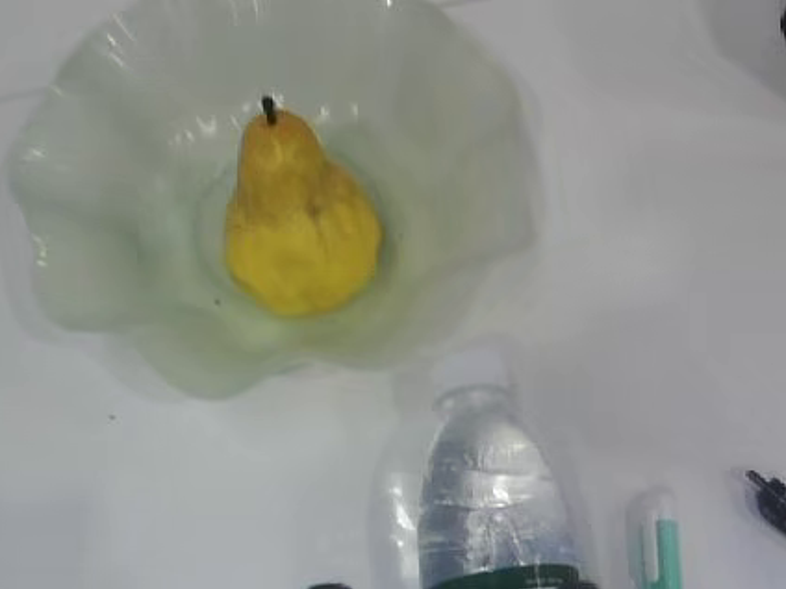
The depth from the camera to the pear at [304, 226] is 37cm.
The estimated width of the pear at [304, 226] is 7cm.
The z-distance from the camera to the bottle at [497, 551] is 33cm.
